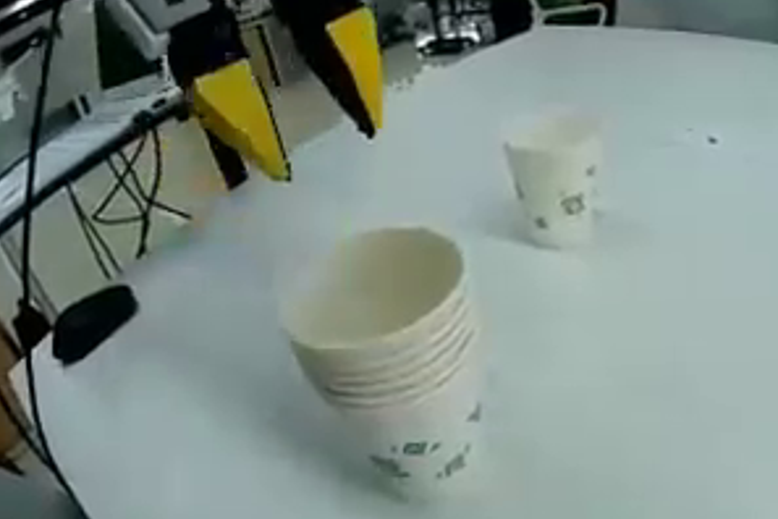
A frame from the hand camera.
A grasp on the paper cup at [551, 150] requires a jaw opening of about 56 mm.
